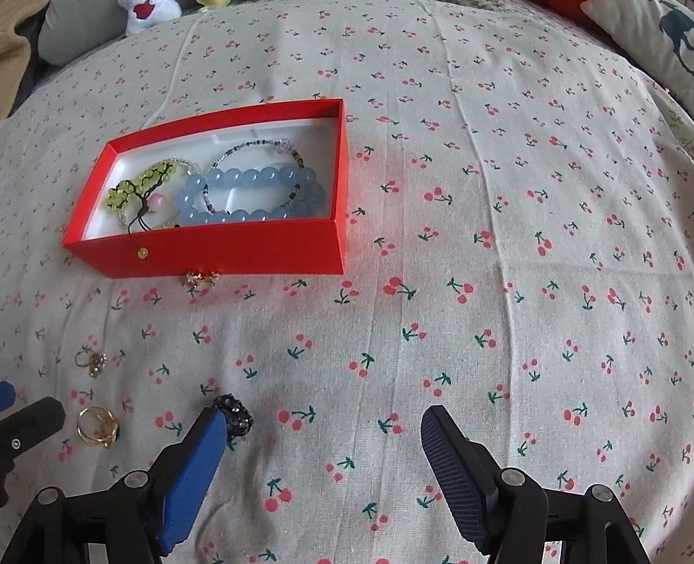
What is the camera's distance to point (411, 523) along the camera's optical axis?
127 mm

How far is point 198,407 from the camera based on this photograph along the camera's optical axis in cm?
16.1

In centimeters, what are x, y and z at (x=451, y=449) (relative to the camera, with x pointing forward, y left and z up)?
(8.2, -3.0, -4.6)

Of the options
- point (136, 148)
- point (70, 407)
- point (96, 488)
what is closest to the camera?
point (96, 488)

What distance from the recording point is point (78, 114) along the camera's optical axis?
29.3 centimetres

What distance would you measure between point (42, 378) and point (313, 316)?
21.3 centimetres

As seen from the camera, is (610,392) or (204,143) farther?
(204,143)

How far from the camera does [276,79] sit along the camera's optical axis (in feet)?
0.89

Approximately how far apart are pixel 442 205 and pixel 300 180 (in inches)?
3.73

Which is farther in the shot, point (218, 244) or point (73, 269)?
point (73, 269)

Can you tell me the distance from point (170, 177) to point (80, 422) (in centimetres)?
17.1

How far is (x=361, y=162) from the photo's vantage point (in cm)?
22.7

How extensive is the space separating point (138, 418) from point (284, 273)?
4.92 inches

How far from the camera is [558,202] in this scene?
21.0cm

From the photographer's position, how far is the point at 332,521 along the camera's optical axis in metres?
0.13

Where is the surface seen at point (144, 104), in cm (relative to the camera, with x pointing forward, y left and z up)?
(29.1, 22.1, 21.2)

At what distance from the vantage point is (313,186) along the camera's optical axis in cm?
17.1
